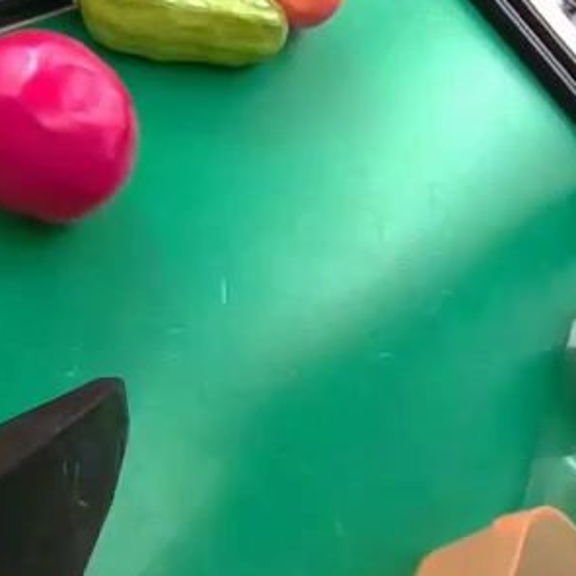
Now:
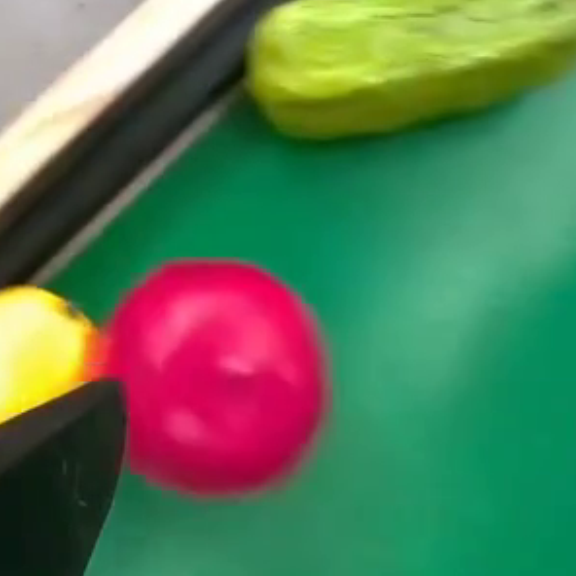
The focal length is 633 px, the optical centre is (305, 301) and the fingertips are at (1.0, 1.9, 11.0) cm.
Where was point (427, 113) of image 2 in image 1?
[188, 46]
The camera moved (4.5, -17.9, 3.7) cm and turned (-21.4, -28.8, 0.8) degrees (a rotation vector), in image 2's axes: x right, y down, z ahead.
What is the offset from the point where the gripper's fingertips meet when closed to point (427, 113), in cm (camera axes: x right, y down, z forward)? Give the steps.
Same point in image 1: (188, 46)
Lens distortion: small
With the camera's turn undone = (188, 46) rotated by (21.4, 28.8, -0.8) degrees = (525, -319)
Disparity in y = -319 - 113 = -432 px
Pixels from centre = -319 - 301 = -620 px
Depth = (focal length × move down - pixels from centre × move ahead) / disparity = (633 × (-17.9) - (-620) × 3.7) / (-432) = (-11330.7 - (-2294)) / (-432) = -9036.7 / (-432) = 20.9 cm
Right of the camera = (x - centre x) × depth / focal length = (427 - 305) × 20.9 / 633 = 4.0 cm
Down from the camera = (y - centre y) × depth / focal length = (113 - 301) × 20.9 / 633 = -6.2 cm
Offset = (right, down, depth) - fingertips = (4.0, -6.2, 20.9) - (1.0, 1.9, 11.0) = (3.0, -8.1, 9.9) cm
If I closed now, would that point be between the fingertips? no
